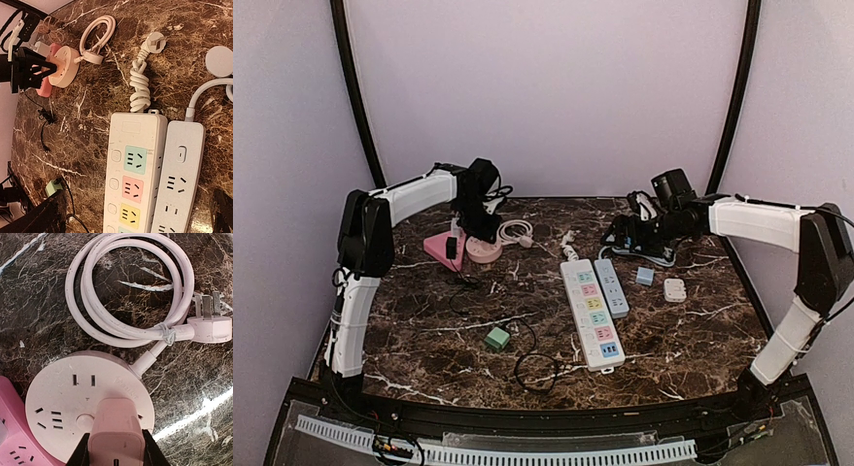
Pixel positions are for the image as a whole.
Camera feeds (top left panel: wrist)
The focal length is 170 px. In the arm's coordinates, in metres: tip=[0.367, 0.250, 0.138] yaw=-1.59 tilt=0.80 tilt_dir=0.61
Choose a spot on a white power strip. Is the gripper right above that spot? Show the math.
White power strip: pixel (132, 170)
Going straight down, the gripper lands at: (183, 174)
Offset right in the image ≈ -0.068 m
Offset up in the image ≈ 0.003 m
Image right, in the arm's axes = (cos(yaw), sin(yaw)) = (cos(-1.59), sin(-1.59)) = (-0.019, -1.000)
Image up, in the arm's axes = (-sin(yaw), cos(yaw)) = (1.000, -0.019)
Move = offset right × image right + offset up × image up = -0.068 × (-0.019, -1.000) + 0.003 × (1.000, -0.019) = (0.004, 0.068) m
Target = tip + move = (0.367, 0.250) + (0.004, 0.068) = (0.371, 0.318) m
Length of the move = √(0.004² + 0.068²) = 0.068 m
Lined up (within 0.02 m)? 0.068 ≥ 0.02, so no
